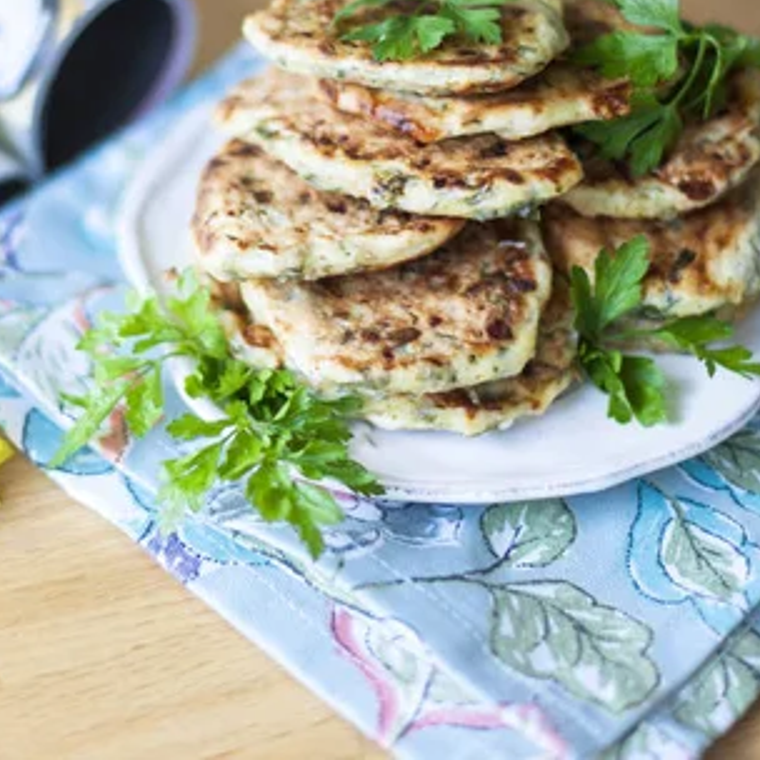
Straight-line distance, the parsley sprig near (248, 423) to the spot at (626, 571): 0.11 metres.
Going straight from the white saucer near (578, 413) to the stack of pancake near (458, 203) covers 0.07 metres.
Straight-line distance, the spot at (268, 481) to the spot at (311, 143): 0.09 metres.
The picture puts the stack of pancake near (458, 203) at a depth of 0.62 metres.
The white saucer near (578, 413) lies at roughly 0.64 metres from the camera.
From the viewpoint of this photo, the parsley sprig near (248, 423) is 0.62 metres away.
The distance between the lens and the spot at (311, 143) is 0.64 metres.
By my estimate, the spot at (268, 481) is 0.62 metres from the camera.
